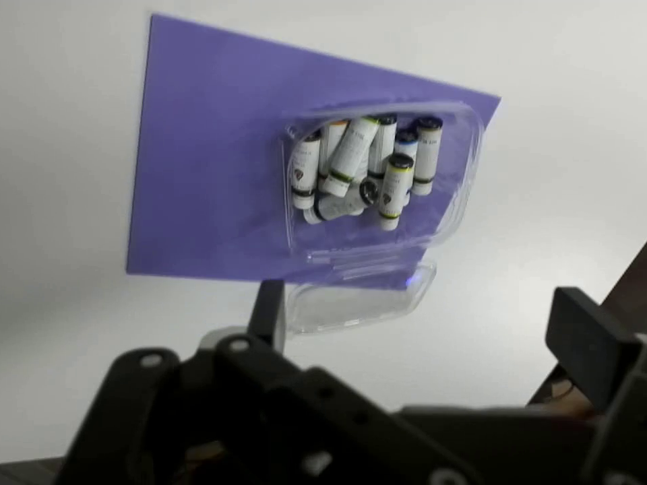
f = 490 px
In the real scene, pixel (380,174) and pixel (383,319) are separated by 25 cm, point to point.
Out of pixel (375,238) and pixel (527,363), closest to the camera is pixel (375,238).
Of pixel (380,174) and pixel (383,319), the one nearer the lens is pixel (380,174).
